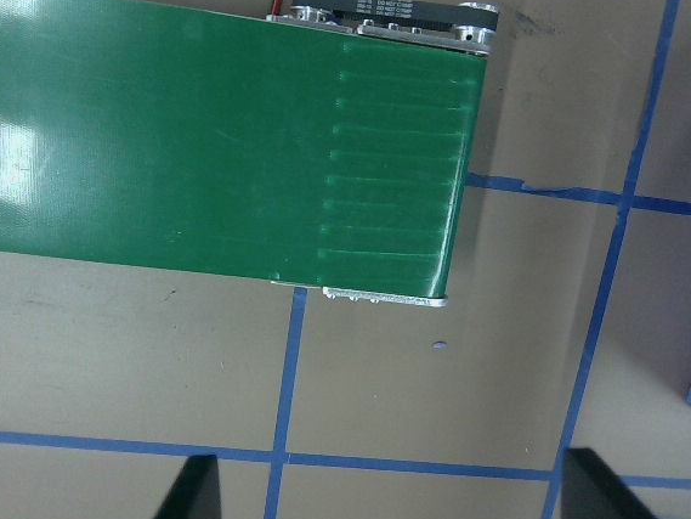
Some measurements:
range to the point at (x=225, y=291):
417 millimetres
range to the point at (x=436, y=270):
356 millimetres
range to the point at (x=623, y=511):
114 millimetres
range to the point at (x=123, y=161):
325 millimetres
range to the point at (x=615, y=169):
423 millimetres
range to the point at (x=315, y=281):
347 millimetres
